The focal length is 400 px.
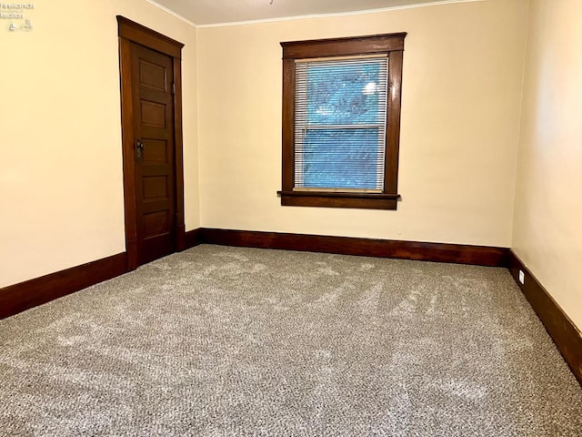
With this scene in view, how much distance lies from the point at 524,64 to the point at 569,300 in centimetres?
253

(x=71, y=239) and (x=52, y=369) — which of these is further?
(x=71, y=239)

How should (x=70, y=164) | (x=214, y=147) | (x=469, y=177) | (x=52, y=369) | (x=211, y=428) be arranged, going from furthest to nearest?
1. (x=214, y=147)
2. (x=469, y=177)
3. (x=70, y=164)
4. (x=52, y=369)
5. (x=211, y=428)

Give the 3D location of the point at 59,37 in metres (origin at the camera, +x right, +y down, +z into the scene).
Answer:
(-1.67, -1.31, 2.92)

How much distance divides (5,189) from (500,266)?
4169 millimetres

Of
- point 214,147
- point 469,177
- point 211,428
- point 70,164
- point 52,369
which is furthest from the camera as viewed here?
point 214,147

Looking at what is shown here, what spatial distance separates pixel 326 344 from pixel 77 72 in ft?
8.92

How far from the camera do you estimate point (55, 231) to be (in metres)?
2.98

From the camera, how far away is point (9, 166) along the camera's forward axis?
2.61 m

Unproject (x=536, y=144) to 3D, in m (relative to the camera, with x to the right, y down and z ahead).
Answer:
(1.90, -0.57, 3.12)

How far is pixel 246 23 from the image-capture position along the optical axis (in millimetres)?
4477

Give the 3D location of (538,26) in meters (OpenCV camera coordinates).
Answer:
(1.98, -1.53, 3.22)

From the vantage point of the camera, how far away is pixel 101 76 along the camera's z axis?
3328mm

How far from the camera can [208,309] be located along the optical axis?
2783 millimetres

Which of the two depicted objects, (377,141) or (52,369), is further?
(377,141)

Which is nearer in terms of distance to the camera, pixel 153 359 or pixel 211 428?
pixel 211 428

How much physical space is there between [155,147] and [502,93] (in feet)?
11.2

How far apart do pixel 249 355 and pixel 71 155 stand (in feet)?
6.95

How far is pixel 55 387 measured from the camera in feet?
5.90

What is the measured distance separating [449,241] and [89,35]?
3.74 m

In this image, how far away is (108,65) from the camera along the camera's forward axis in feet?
11.1

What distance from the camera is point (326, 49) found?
13.9ft

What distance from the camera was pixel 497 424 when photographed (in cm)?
156
